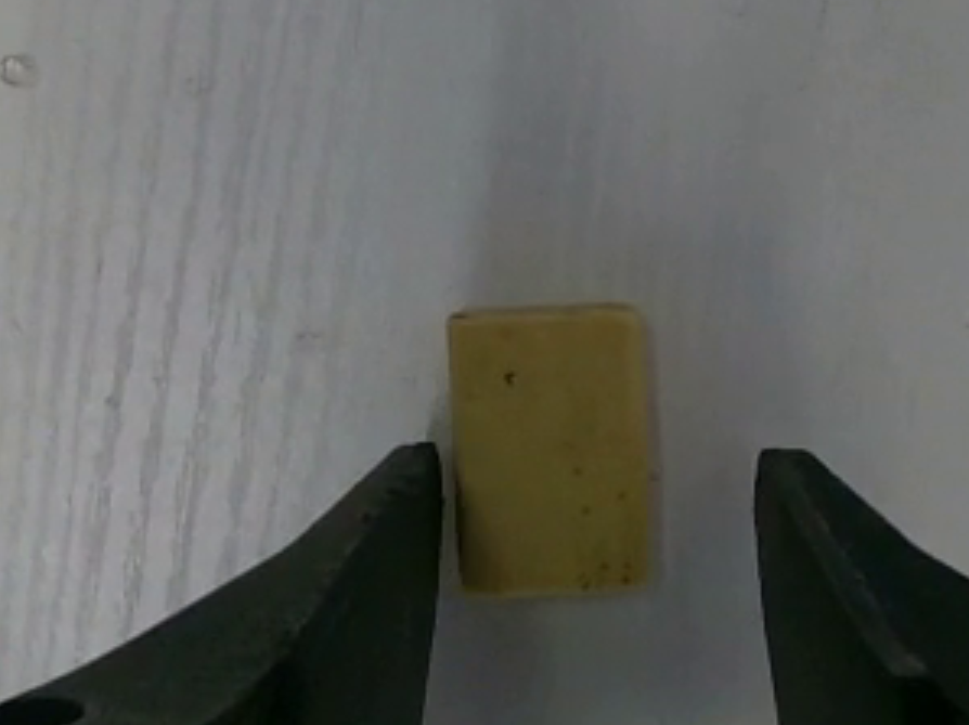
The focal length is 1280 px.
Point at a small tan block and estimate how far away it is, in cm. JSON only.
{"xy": [557, 443], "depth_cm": 14.3}
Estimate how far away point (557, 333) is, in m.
0.142
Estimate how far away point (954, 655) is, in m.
0.084
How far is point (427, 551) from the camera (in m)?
0.133
